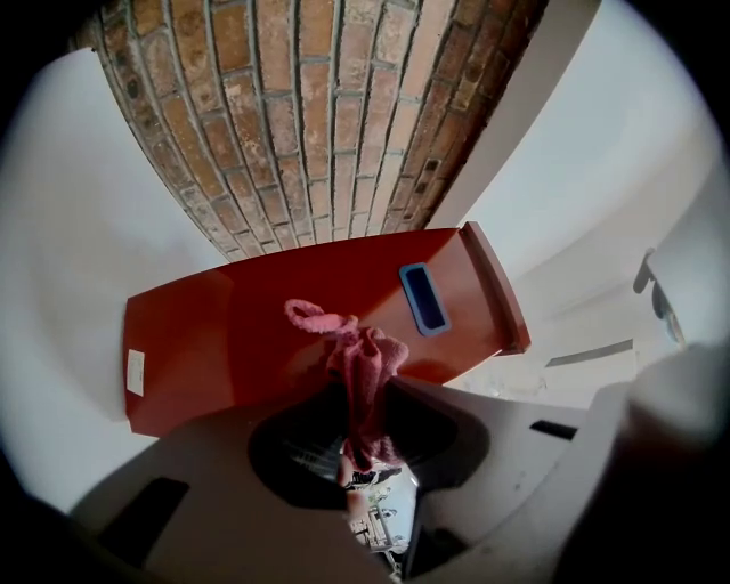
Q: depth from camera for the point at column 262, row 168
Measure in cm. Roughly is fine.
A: Around 27 cm.
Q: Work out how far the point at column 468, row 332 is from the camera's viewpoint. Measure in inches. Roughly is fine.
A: Roughly 7 in.
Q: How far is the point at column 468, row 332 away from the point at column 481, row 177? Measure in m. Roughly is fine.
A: Around 0.36 m.
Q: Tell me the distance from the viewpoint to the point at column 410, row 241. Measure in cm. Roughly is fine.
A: Roughly 20 cm from the viewpoint.
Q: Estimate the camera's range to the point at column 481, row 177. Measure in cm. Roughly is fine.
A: I'd estimate 30 cm.
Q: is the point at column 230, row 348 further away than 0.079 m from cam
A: Yes.
